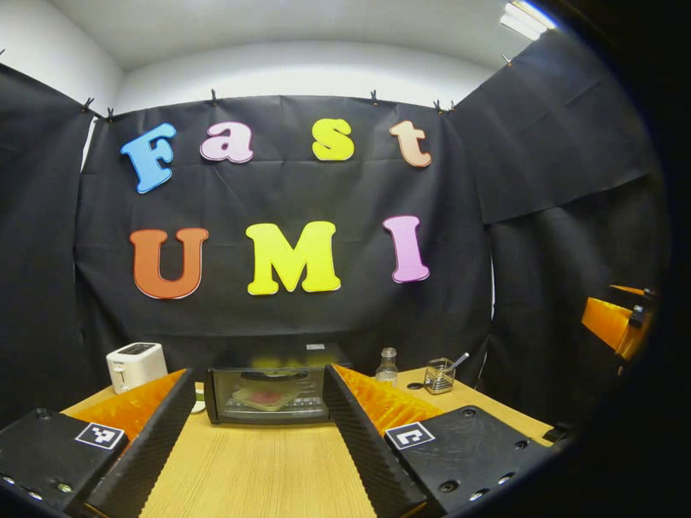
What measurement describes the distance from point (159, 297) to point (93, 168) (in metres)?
0.706

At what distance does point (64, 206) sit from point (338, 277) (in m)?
1.080

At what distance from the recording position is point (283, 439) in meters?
0.465

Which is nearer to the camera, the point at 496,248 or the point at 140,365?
the point at 140,365

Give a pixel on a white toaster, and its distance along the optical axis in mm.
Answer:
(135,364), 509 mm

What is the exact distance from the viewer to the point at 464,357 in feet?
2.126

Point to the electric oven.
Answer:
(267, 392)

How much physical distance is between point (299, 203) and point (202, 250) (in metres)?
0.406

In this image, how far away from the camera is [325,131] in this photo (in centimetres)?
103.7

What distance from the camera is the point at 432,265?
3.369ft

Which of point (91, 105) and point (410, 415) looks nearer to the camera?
point (410, 415)

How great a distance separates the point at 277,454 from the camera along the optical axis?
40.1cm

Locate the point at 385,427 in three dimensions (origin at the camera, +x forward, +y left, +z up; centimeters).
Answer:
(8.5, -2.1, -7.1)

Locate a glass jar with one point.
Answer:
(439, 377)

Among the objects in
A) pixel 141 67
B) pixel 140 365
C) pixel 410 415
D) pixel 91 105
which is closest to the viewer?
pixel 410 415

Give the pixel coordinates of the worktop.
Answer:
(258, 483)

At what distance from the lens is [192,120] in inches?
35.46

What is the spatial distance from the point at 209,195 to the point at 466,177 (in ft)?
3.527

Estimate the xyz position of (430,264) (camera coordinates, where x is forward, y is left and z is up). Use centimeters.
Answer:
(102.5, -33.2, -2.3)

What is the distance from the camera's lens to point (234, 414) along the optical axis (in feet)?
1.625

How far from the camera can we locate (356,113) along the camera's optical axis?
1071mm

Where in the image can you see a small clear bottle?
[386,364]
